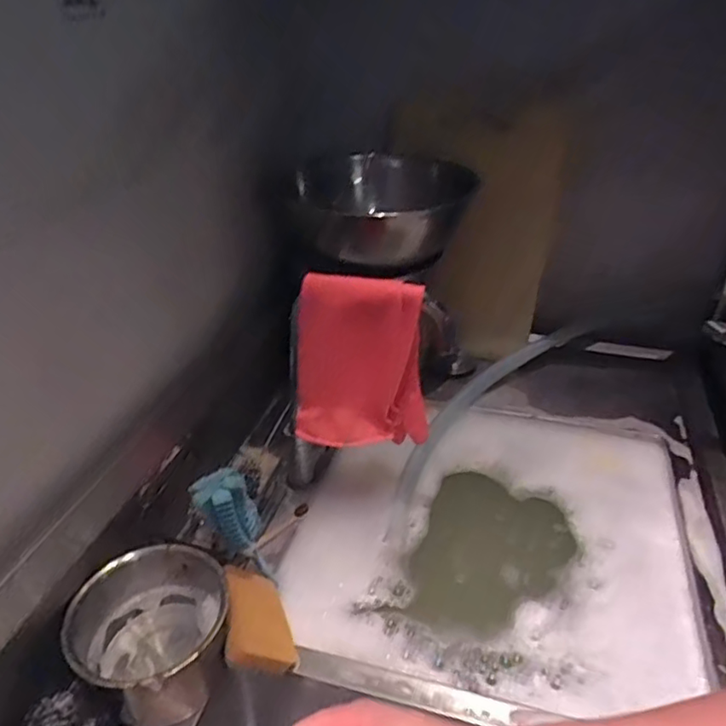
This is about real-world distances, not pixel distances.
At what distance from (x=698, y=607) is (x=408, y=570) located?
0.352 metres

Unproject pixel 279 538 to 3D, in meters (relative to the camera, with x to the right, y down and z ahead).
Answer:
(-0.110, 0.234, 0.805)

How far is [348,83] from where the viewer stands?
3.423 ft

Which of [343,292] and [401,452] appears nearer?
[343,292]

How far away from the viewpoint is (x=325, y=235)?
95.3cm

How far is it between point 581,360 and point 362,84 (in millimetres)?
669

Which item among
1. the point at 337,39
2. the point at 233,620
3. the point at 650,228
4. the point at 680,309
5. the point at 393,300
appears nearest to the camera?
the point at 233,620

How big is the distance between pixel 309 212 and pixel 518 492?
1.774 ft

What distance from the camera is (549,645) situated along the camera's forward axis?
2.312 feet

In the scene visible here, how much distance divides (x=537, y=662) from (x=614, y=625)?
0.366ft

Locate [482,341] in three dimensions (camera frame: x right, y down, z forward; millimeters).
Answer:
(289, -52, 1461)

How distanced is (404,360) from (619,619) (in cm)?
40.7

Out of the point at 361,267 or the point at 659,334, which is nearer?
the point at 361,267

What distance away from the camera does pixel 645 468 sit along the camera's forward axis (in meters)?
0.977

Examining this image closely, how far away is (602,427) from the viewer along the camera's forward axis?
1039 millimetres

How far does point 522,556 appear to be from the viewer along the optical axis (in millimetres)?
835

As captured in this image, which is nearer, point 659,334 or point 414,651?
point 414,651

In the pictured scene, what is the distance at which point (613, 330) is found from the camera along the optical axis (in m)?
1.450

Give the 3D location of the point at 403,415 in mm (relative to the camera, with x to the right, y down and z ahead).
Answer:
(53, 69, 796)

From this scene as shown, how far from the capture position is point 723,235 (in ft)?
3.784

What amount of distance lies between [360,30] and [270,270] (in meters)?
0.392

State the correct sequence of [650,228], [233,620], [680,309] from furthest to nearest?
[680,309], [650,228], [233,620]

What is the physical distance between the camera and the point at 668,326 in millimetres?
1434
